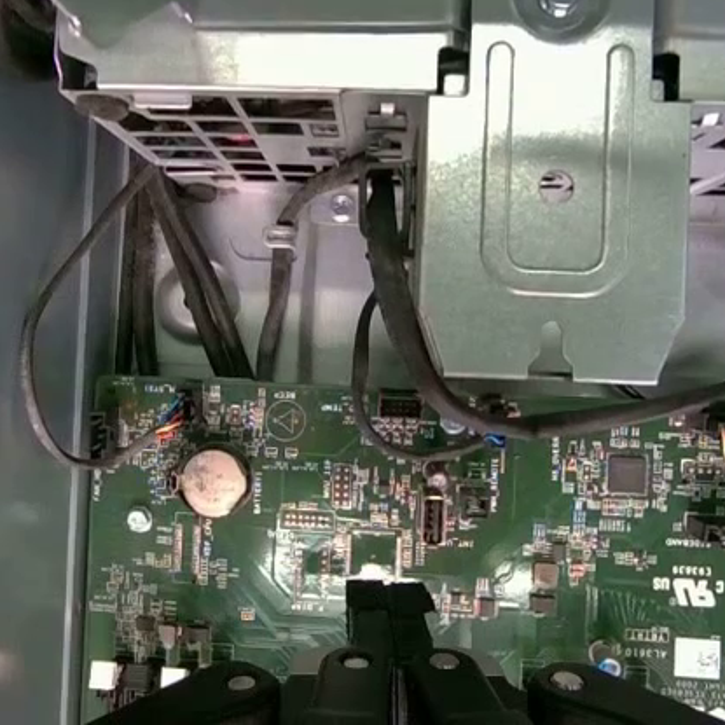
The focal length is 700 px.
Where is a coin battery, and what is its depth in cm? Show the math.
Pixel: (212, 479)
Edge pixels: (189, 458), (236, 505)
Size in the image = √((236 - 189)² + (505 - 458)²) = 66 px
True size ≈ 2.0 cm
Distance = focal length · true size / size in the image = 700 · 2.0 / 66 = 21.2 cm
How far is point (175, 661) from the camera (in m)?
0.209
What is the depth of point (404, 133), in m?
0.154
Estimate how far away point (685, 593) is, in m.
0.202
